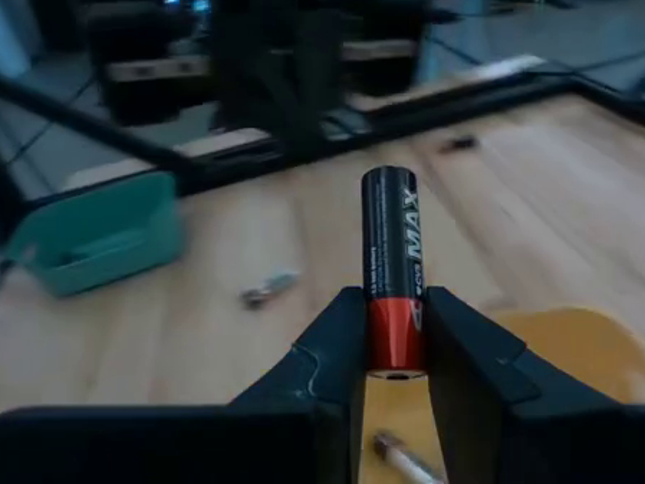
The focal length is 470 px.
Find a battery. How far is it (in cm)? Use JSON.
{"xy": [392, 247], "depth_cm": 10.5}
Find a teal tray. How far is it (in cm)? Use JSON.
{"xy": [102, 234], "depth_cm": 51.6}
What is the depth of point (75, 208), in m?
0.50
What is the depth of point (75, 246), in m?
0.51
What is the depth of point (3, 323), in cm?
44.0
